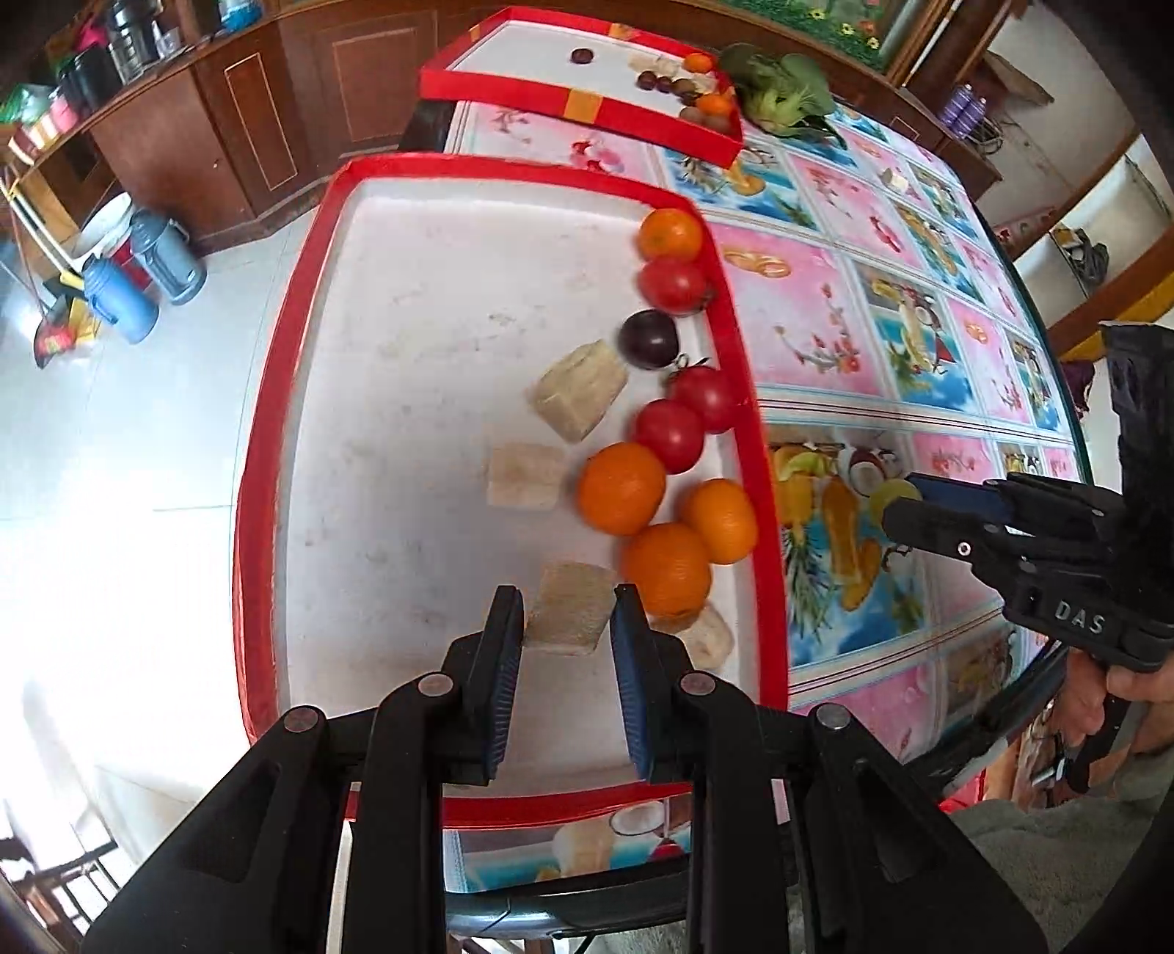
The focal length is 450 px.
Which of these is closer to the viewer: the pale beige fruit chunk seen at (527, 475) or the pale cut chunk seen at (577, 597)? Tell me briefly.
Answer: The pale cut chunk is in front.
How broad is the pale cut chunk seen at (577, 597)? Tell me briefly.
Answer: That'd be about 0.018 meters.
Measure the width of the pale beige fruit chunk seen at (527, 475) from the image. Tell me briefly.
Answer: I'd put it at 0.026 meters.
